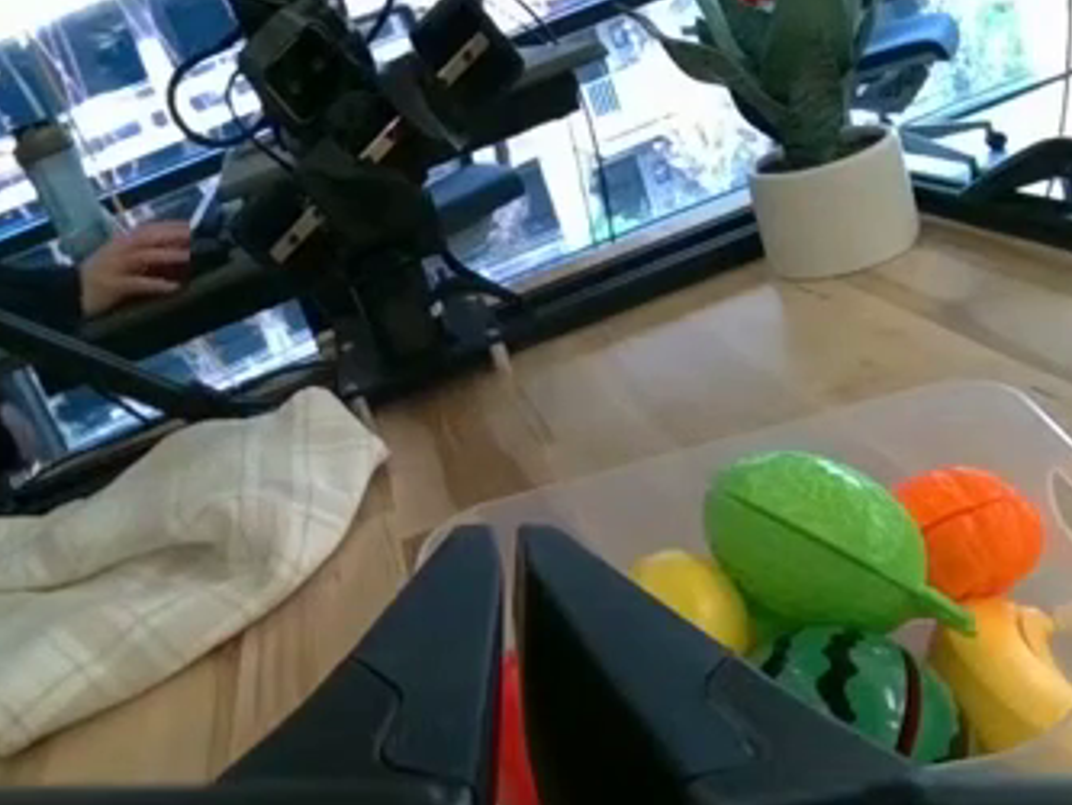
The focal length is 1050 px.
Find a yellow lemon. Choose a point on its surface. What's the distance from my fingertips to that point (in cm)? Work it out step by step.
Where the fingertips would meet: pixel (519, 567), depth ~ 10.9 cm
Yellow lemon: pixel (700, 581), depth ~ 30.6 cm
Forward = object depth - fingertip depth = 30.6 - 10.9 = 19.7 cm
Right of the fingertips ~ 7.2 cm
Down from the fingertips ~ 3.8 cm
Distance = sqrt(forward**2 + right**2 + down**2) = sqrt(19.7**2 + 7.2**2 + 3.8**2) = 21.3 cm
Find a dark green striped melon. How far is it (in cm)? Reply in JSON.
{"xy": [851, 671], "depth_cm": 26.8}
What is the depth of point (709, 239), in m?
0.815
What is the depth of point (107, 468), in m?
0.832
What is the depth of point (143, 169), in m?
3.545
